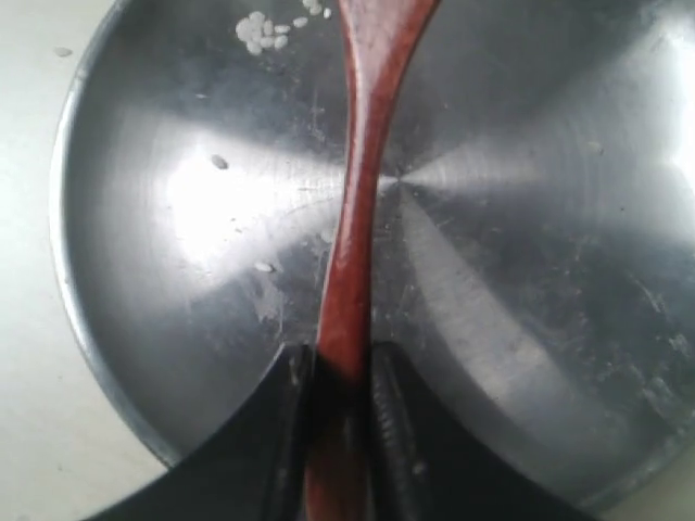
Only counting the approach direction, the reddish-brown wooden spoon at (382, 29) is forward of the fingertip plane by 0.012 m.
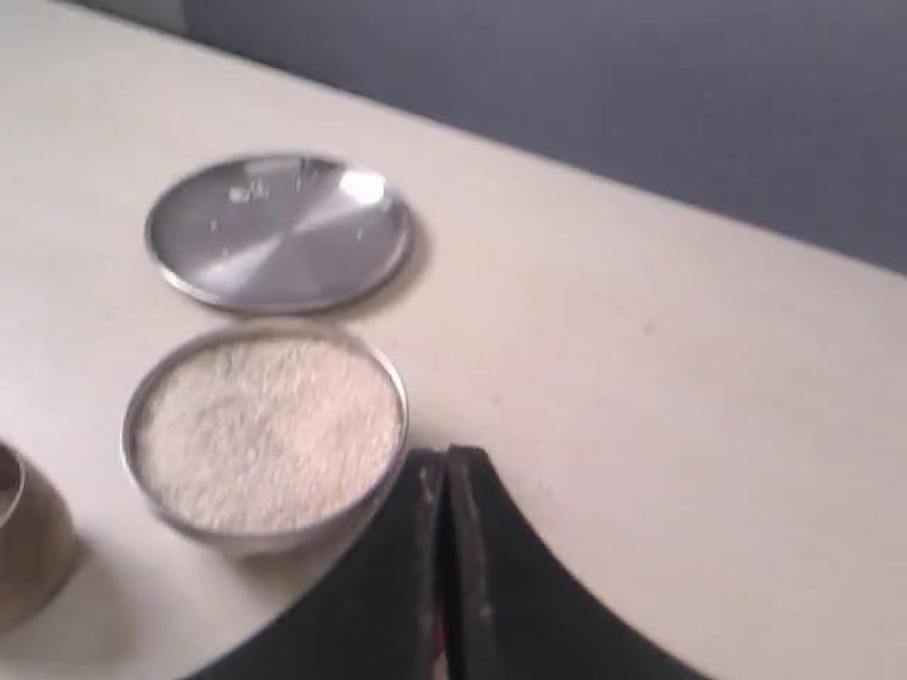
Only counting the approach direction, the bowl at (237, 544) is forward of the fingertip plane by 0.150 m.
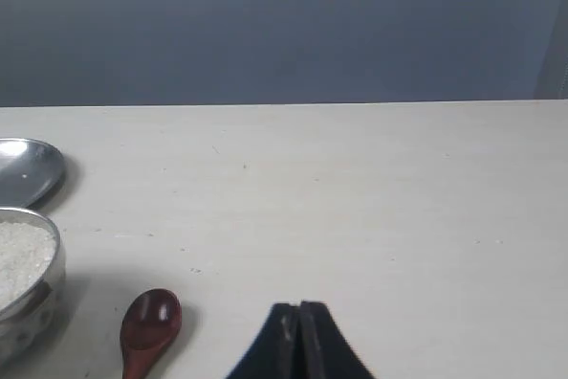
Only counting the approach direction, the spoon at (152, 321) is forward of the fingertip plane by 0.179 m.
